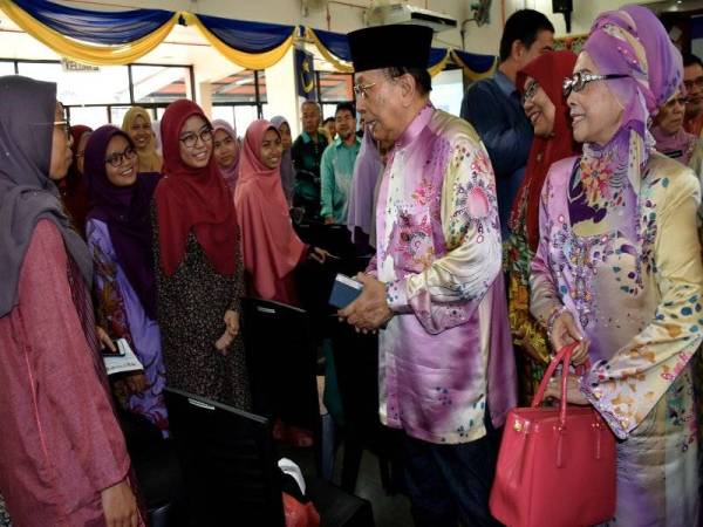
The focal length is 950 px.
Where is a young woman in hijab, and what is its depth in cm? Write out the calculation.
Position in the image: (525, 206)
Edges: (521, 399), (550, 55)
Apparent size = sqrt((550 - 521)**2 + (399 - 55)**2) = 345 px
Physical size ~ 81.1 cm
Depth = focal length * physical size / apparent size = 950 * 81.1 / 345 = 223.3 cm
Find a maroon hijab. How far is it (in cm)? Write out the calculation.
Position in the image: (544, 145)
Edges: (530, 246), (558, 52)
Apparent size = sqrt((558 - 530)**2 + (246 - 52)**2) = 196 px
Physical size ~ 46.2 cm
Depth = focal length * physical size / apparent size = 950 * 46.2 / 196 = 223.9 cm
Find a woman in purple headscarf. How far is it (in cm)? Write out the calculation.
Position in the image: (125, 262)
Edges: (107, 127), (163, 433)
Apparent size = sqrt((163 - 107)**2 + (433 - 127)**2) = 311 px
Physical size ~ 89.1 cm
Depth = focal length * physical size / apparent size = 950 * 89.1 / 311 = 272.2 cm
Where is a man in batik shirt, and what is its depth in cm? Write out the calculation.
Position in the image: (435, 282)
Edges: (403, 26), (466, 521)
Apparent size = sqrt((466 - 403)**2 + (521 - 26)**2) = 499 px
Physical size ~ 101.7 cm
Depth = focal length * physical size / apparent size = 950 * 101.7 / 499 = 193.6 cm
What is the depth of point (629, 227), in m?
1.722
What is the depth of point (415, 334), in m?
1.935
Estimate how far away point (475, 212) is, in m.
1.854
